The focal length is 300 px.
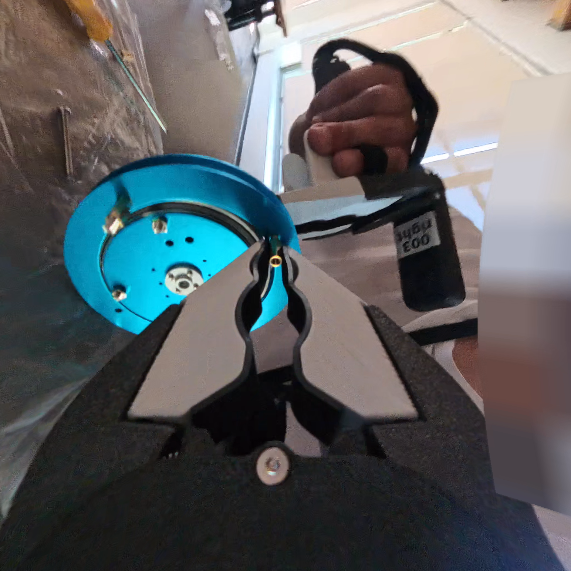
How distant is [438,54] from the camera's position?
3.30m

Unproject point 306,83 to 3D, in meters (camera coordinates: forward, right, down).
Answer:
(3.847, 0.268, -2.699)

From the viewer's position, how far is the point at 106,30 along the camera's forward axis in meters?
0.18

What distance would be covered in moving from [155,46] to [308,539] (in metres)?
0.37

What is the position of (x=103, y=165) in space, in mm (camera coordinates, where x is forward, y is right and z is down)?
(187, -119, -79)

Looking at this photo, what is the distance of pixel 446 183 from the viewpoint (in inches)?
96.44

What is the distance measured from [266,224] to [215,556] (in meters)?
0.12

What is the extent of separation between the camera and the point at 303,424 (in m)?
0.08

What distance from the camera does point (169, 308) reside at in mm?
91

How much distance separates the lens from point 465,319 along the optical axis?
0.28m

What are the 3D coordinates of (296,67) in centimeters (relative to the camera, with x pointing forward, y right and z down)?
(425.0, 14.5, -323.8)

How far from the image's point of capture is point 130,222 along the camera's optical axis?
13.1 cm

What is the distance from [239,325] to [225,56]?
0.56 meters

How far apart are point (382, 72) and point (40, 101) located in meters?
0.21

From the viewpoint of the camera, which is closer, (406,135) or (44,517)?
(44,517)

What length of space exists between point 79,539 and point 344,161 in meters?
0.19

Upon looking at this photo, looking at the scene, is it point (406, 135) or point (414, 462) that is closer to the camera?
point (414, 462)

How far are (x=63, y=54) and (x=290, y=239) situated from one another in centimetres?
17.5

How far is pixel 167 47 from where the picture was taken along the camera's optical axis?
0.946ft

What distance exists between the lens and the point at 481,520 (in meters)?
0.05
